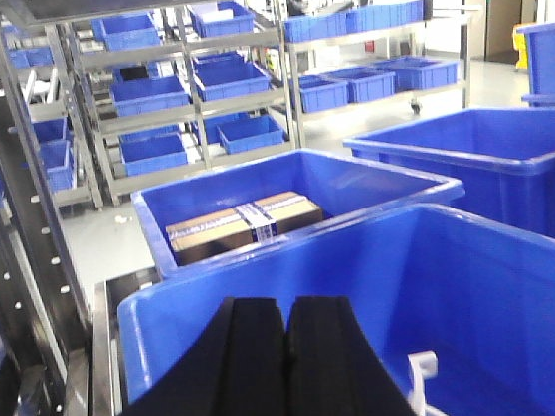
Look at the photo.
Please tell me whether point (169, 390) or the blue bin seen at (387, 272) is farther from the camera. The blue bin seen at (387, 272)
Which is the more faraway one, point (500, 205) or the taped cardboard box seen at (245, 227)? The taped cardboard box seen at (245, 227)
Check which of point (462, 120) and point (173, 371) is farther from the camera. Point (462, 120)
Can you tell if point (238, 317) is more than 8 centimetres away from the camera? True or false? True
